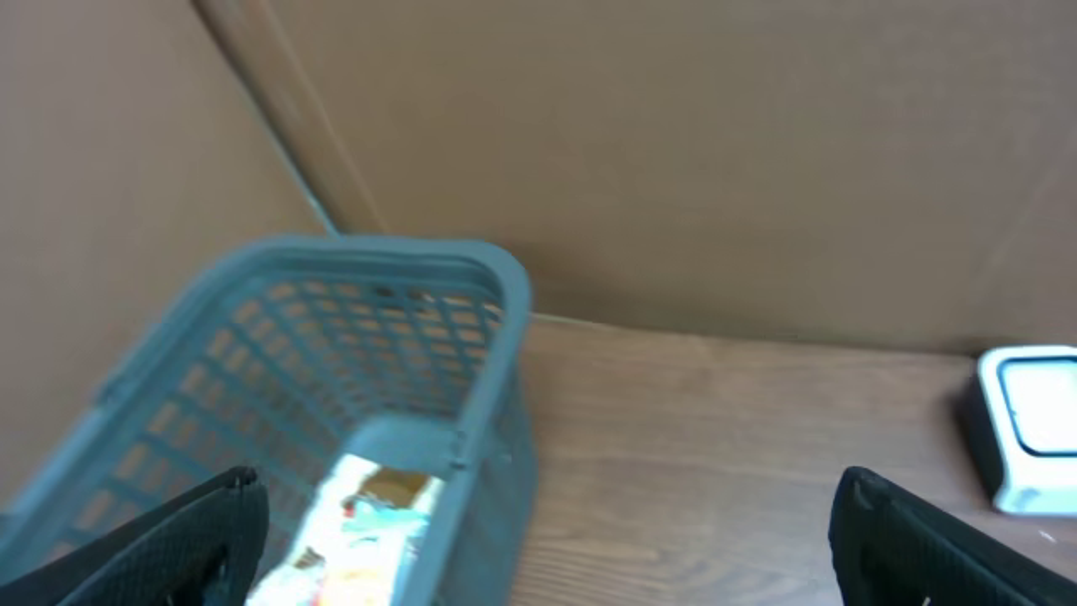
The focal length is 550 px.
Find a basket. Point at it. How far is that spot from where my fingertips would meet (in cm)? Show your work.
Where the fingertips would meet: pixel (534, 498), depth ≈ 9.5 cm
Basket: pixel (330, 350), depth ≈ 54.5 cm
Forward = object depth - fingertip depth = 54.5 - 9.5 = 45.0 cm
Right of the fingertips ≈ -20.8 cm
Down from the fingertips ≈ 1.2 cm
Total distance = sqrt(forward^2 + right^2 + down^2) = sqrt(45.0^2 + (-20.8)^2 + 1.2^2) = 49.6 cm
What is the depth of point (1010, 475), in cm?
44.1
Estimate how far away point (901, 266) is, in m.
0.517
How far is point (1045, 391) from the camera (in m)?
0.452
